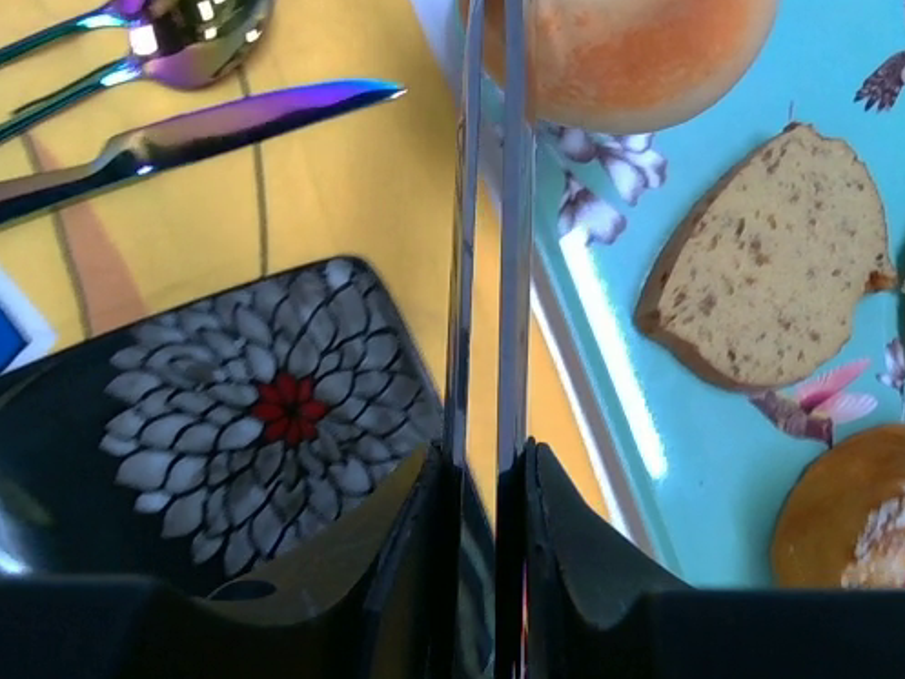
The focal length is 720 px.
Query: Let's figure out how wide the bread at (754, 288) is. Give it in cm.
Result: 11.1
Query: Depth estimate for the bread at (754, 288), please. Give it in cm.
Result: 29.1
